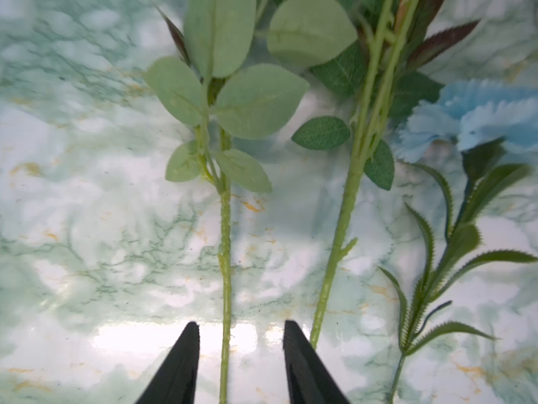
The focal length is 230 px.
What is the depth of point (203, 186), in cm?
14.9
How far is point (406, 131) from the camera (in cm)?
13.4
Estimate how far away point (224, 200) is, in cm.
14.5
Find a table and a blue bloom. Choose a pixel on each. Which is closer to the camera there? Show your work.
Table: pixel (52, 215), depth ≈ 15.2 cm
Blue bloom: pixel (482, 118), depth ≈ 10.2 cm
Compare the depths: 10.2 < 15.2
Answer: blue bloom
